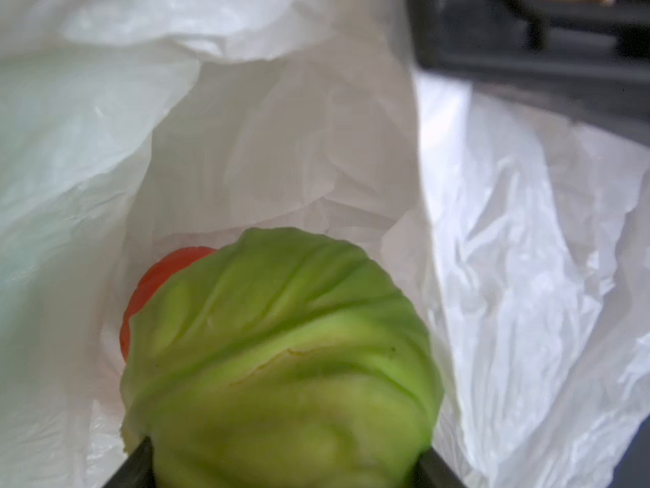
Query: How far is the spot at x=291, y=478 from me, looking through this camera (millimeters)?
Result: Roughly 66 millimeters from the viewpoint.
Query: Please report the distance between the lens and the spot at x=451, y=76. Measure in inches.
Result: It's roughly 2.3 inches from the lens.
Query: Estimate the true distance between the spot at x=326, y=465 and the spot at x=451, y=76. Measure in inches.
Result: Estimated: 2.7 inches.
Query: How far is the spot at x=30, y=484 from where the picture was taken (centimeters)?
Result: It's about 15.8 centimeters away.
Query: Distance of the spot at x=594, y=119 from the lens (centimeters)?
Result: 7.0 centimeters.
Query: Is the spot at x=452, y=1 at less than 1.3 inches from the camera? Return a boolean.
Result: False
